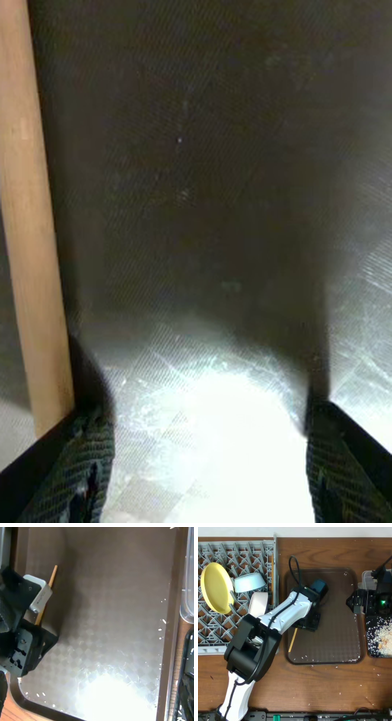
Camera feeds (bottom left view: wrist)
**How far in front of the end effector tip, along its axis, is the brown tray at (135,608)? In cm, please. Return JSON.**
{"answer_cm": 18.2}

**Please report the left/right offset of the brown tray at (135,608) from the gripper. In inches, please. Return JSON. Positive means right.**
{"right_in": 2.7}

